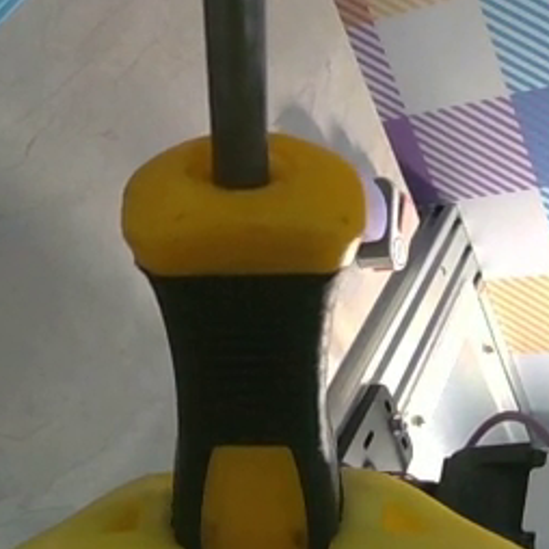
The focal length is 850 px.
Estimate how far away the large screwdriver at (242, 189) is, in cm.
6.5
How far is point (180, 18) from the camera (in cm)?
46.9
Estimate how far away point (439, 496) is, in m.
0.462
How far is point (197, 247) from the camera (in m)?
0.064
